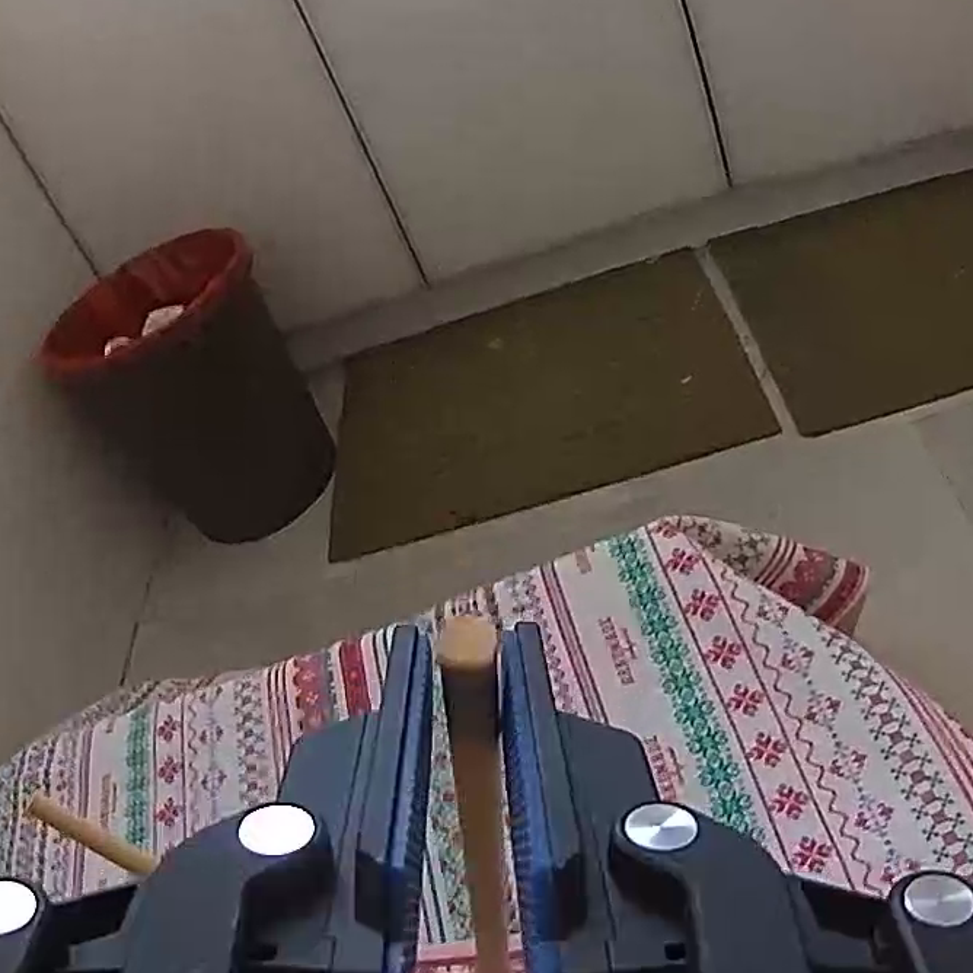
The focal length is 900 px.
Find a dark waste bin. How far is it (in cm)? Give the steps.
Location: (206, 404)
Edges: (130, 459), (276, 325)
Apparent span = sqrt((276 - 130)^2 + (459 - 325)^2) = 198 px
Physical span: about 21.9 cm
Distance from the camera = focal length * physical span / apparent span = 900 * 21.9 / 198 = 99.5 cm
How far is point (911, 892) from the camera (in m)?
0.07
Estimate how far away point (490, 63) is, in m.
0.95
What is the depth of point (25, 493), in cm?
86.1
